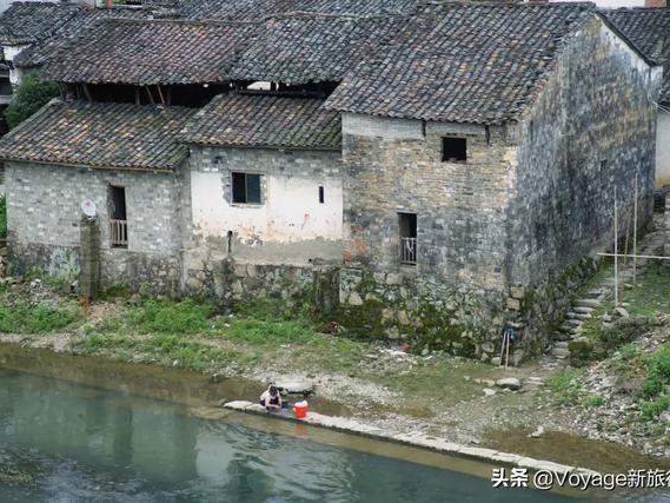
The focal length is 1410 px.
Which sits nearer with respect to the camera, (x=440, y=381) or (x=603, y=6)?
(x=440, y=381)

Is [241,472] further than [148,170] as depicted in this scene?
No

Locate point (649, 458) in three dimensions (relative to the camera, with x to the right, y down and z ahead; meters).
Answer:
(5.78, 3.81, 26.07)

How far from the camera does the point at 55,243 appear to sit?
35.7 m

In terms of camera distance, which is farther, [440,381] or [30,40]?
[30,40]

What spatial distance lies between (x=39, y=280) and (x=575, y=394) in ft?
48.1

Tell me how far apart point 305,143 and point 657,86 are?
33.6 feet

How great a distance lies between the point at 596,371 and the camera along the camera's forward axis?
28798mm

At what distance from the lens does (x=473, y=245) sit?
99.4 feet

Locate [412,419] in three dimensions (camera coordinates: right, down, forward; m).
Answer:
(1.55, 3.37, 28.31)

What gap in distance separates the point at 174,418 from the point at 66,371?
13.4ft

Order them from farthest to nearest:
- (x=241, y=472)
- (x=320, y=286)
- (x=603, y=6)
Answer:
(x=603, y=6) > (x=320, y=286) > (x=241, y=472)

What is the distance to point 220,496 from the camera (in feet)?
84.8

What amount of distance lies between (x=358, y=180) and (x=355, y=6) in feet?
42.0

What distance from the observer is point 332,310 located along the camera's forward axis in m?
32.5

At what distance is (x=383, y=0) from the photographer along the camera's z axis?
42.6m

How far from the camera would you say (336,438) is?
91.6 ft

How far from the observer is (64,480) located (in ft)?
87.5

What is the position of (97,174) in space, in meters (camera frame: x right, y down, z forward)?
(-5.85, -1.88, 34.73)

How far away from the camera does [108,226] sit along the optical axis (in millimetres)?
34890

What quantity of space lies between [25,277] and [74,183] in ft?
9.84

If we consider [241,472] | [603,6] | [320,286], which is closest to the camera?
[241,472]

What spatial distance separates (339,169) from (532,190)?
4491mm
